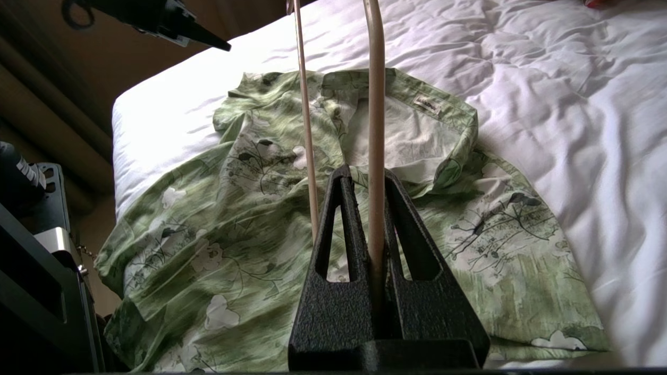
Q: Please tell me the depth of the spot at (501,221) as seen from the camera.
A: Roughly 403 mm
Q: how far away is the spot at (570,140) from the spot at (114,334)
A: Roughly 698 mm
Q: Depth of the spot at (570,140) from the viewer?
A: Roughly 473 mm
Q: The spot at (114,334): more than 300 mm from the lens or not? True or false?
A: True
